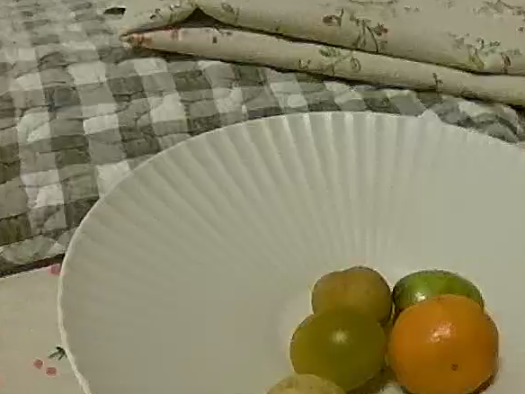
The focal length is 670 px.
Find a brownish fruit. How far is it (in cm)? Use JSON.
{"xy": [351, 293], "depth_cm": 22.8}
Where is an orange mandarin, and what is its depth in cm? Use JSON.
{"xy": [443, 350], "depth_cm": 20.4}
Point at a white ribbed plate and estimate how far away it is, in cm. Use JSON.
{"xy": [232, 210], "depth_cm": 26.9}
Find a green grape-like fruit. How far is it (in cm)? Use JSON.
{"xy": [337, 345], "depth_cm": 20.9}
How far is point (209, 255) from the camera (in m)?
0.251
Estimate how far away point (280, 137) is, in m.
0.294
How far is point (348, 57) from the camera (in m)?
0.331
